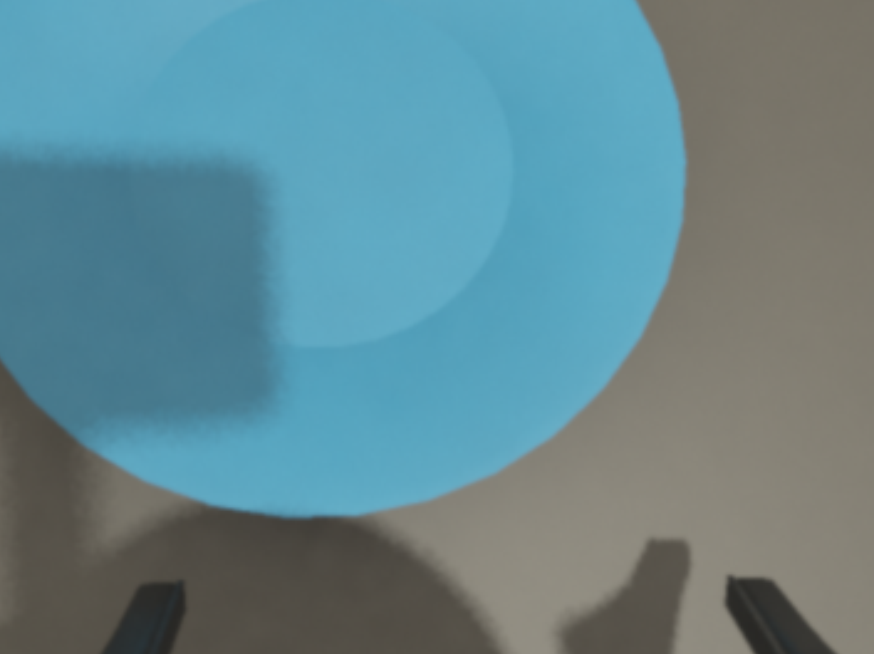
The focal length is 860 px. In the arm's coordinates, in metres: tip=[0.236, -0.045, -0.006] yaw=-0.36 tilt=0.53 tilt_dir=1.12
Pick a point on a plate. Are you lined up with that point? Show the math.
Plate: at (313, 174)
Where the gripper would land: (442, 582)
Gap right in the image: about -0.024 m
Gap up in the image: about 0.079 m
Image right, in the arm's axes = (cos(yaw), sin(yaw)) = (cos(-0.36), sin(-0.36)) = (0.936, -0.352)
Image up, in the arm's axes = (-sin(yaw), cos(yaw)) = (0.352, 0.936)
Move = gap right * image right + gap up * image up = -0.024 * (0.936, -0.352) + 0.079 * (0.352, 0.936) = (0.005, 0.082) m
Target = tip + move = (0.236, -0.045) + (0.005, 0.082) = (0.241, 0.037) m
Distance to move = sqrt(0.005^2 + 0.082^2) = 0.082 m
Lined up (within 0.02 m)? 0.082 >= 0.02, so no
